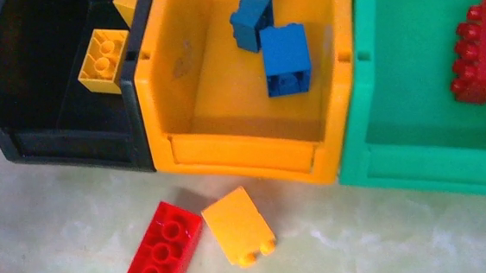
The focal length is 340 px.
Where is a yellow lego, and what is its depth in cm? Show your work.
Position in the image: (238, 225)
Edge pixels: (218, 243), (262, 215)
Size in the image = √((262 − 218)² + (243 − 215)²) = 52 px
Real size ≈ 3.2 cm
Depth = focal length × real size ÷ size in the image = 340 × 3.2 ÷ 52 = 20.9 cm
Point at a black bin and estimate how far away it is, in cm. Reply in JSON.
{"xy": [15, 130], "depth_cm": 24.1}
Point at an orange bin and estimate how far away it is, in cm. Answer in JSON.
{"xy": [247, 153], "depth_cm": 21.2}
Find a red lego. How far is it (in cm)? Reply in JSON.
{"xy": [162, 250], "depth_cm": 22.9}
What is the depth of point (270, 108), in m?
0.260
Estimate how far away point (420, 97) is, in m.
0.245
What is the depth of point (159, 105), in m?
0.206
